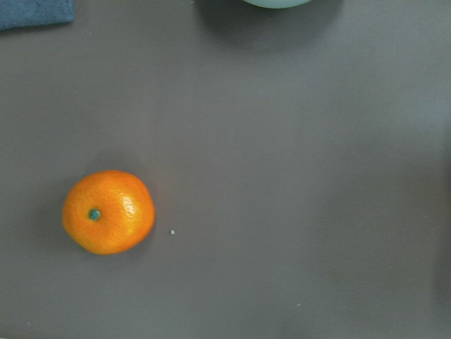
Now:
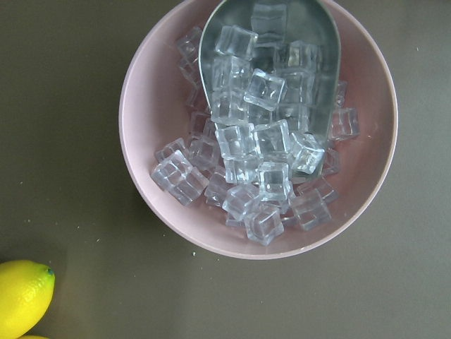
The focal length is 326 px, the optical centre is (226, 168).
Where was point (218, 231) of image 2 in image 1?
out of view
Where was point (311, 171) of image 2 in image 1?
out of view
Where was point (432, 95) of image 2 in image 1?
out of view
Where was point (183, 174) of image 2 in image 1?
out of view
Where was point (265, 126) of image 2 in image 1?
out of view
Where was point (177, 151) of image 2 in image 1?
out of view
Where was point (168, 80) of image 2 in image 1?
out of view
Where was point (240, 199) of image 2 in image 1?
out of view
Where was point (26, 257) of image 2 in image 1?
out of view
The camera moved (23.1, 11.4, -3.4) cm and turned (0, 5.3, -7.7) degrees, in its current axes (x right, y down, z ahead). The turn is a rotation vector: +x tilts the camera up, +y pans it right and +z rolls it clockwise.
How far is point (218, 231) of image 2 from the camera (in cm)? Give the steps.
Same point in image 1: out of view, so can't triangulate
Estimated depth: about 26.7 cm
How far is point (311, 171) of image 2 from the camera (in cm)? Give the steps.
Same point in image 1: out of view, so can't triangulate
Estimated depth: about 24.4 cm
